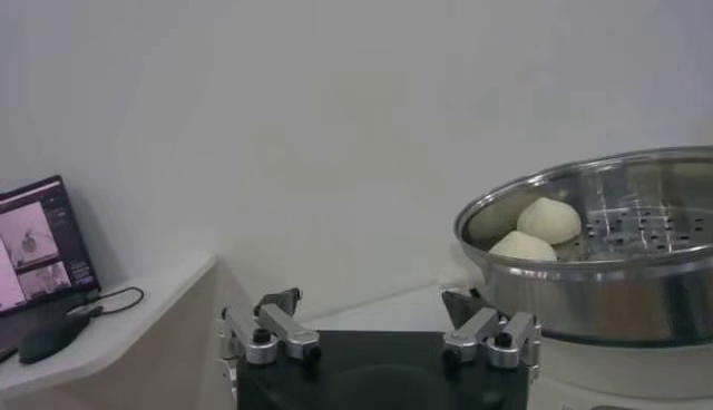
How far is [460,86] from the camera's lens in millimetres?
674

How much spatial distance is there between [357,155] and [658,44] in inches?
21.73

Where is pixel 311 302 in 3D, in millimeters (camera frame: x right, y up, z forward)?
(-101, -207, 791)

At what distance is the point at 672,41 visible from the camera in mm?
614

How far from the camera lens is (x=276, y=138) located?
2.346 feet

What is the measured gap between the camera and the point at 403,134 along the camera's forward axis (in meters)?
0.701

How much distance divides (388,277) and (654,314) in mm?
534

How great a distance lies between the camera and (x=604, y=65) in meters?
0.637

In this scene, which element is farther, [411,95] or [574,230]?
[411,95]

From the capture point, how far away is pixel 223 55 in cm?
68.5

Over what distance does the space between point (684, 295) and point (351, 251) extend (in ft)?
1.846

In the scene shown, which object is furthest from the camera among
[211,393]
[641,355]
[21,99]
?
[211,393]

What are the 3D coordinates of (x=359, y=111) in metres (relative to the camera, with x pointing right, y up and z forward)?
(0.002, 0.179, 0.696)

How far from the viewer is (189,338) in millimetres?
831

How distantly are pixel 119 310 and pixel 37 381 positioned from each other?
0.496 ft

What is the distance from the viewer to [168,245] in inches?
30.53

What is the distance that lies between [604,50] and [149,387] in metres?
1.189

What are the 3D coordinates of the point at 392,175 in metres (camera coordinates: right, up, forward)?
(0.067, 0.061, 0.720)

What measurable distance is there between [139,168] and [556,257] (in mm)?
755

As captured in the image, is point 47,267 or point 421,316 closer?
point 421,316

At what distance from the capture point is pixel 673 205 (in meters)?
0.433

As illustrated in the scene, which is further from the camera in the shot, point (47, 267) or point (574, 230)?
point (47, 267)

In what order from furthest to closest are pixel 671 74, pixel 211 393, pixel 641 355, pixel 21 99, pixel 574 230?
1. pixel 211 393
2. pixel 21 99
3. pixel 671 74
4. pixel 574 230
5. pixel 641 355
